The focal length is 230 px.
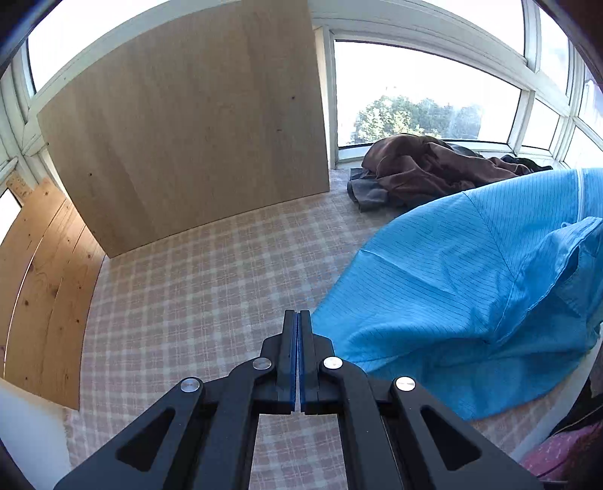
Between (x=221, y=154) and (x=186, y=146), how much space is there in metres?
0.067

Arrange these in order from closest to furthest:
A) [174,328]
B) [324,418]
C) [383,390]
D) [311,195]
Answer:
[383,390] < [324,418] < [174,328] < [311,195]

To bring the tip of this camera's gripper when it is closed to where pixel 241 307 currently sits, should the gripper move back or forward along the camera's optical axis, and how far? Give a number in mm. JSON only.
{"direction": "forward", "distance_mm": 223}

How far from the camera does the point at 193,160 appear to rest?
0.359 m

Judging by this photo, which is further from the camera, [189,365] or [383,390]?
[189,365]

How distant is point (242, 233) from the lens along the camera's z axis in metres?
0.449

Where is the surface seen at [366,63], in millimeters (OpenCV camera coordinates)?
(151, -434, 375)

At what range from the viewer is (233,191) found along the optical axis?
0.429 m

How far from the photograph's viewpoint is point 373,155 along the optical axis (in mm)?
471

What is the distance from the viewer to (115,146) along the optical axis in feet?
0.942

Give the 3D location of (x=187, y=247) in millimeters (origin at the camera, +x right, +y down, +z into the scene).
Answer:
(-232, -15, 444)

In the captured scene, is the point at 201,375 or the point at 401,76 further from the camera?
the point at 401,76

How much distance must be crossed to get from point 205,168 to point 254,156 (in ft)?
0.301

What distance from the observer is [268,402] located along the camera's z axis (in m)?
0.065

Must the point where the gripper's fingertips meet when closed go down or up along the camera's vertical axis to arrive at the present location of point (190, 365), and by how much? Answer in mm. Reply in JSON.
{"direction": "down", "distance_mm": 134}

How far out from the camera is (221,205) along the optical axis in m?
0.445

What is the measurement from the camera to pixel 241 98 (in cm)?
30.6

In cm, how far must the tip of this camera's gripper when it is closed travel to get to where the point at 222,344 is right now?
24.2

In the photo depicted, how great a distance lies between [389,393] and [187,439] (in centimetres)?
6.7

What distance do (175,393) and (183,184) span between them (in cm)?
41.4

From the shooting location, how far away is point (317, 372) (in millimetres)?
78

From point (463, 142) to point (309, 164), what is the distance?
60.8cm

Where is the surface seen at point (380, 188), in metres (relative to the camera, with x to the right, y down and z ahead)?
(0.166, -0.137, 0.444)

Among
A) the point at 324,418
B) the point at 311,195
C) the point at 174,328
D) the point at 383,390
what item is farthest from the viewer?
the point at 311,195

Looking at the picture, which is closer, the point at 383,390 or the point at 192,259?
the point at 383,390

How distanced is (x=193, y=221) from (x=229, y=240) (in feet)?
0.319

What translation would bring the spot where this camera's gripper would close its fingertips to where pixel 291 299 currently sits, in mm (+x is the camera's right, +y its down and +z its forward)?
(-12, 35, 224)
